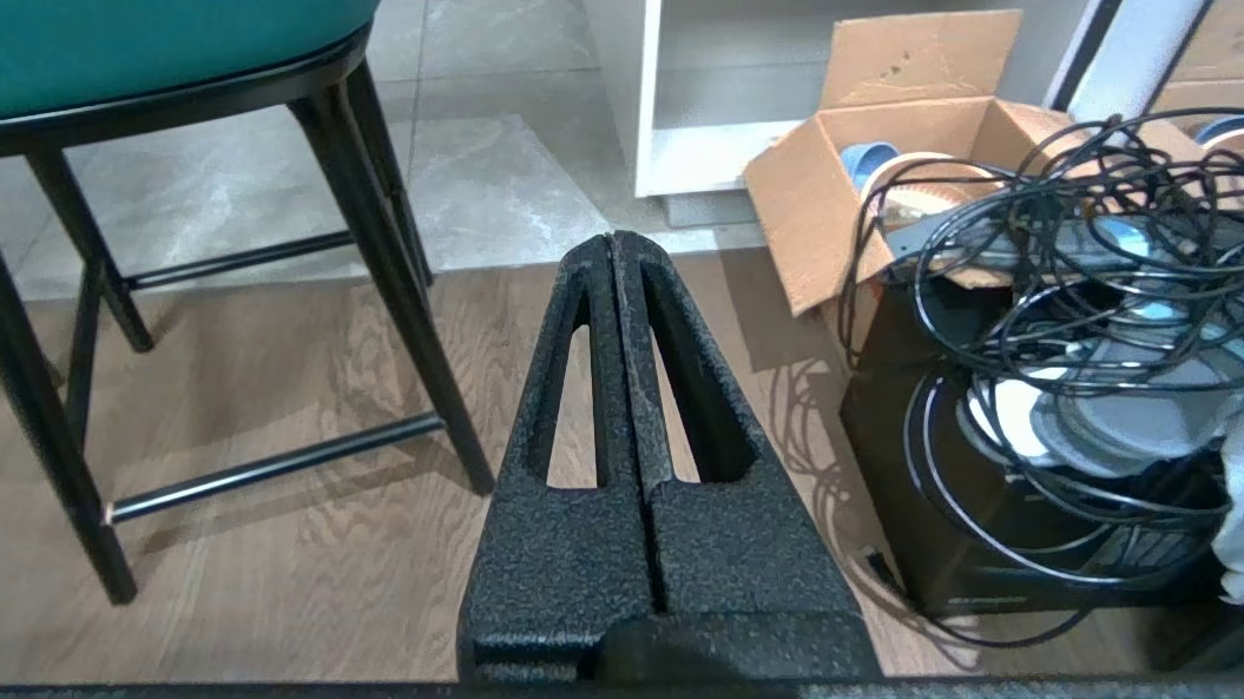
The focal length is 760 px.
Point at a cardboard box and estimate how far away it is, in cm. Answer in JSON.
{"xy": [919, 63], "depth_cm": 96.8}
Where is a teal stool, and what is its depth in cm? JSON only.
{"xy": [54, 4], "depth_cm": 40.0}
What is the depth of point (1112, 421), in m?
0.553
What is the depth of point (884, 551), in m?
0.803
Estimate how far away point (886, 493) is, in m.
0.799
